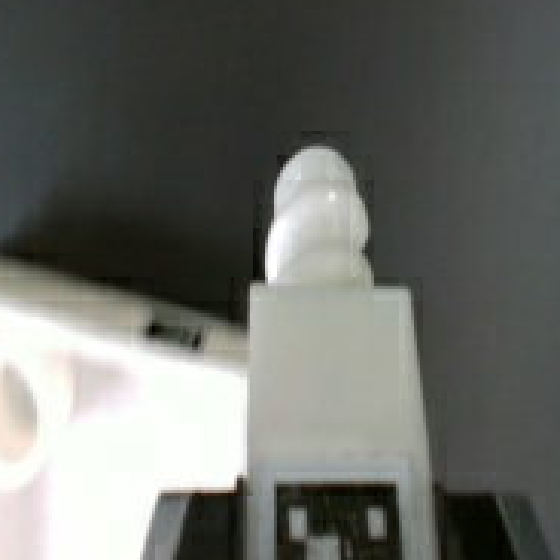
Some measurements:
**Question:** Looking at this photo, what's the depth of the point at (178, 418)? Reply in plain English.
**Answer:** Somewhere near 215 mm.

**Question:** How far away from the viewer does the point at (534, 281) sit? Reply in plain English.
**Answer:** That's 212 mm.

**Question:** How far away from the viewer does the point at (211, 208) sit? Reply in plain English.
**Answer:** The camera is 206 mm from the point at (211, 208).

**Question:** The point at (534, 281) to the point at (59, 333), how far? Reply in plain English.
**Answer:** About 199 mm, straight-line.

